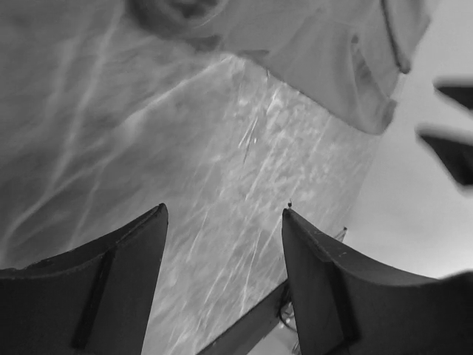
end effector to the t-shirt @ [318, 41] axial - 18 centimeters
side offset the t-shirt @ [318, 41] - Right 8 centimeters
